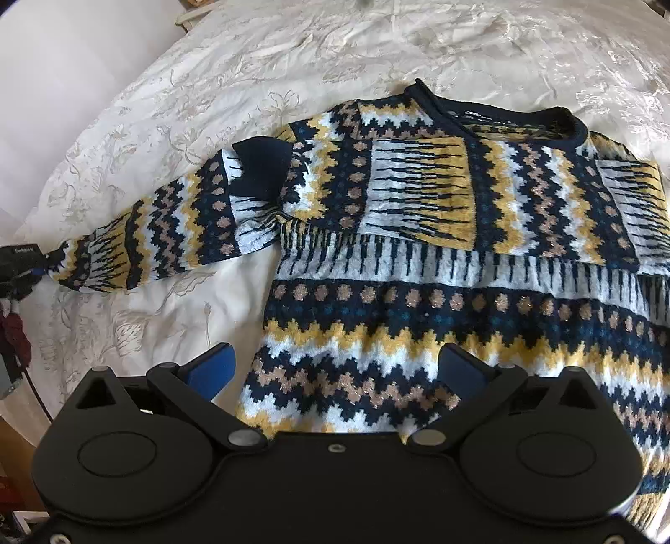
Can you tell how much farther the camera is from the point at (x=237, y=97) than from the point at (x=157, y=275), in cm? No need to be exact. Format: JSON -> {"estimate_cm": 9}
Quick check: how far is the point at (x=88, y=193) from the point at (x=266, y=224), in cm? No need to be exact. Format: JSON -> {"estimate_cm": 36}
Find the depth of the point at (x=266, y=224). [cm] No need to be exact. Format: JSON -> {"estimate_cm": 26}
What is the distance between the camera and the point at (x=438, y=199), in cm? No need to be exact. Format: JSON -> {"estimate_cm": 23}
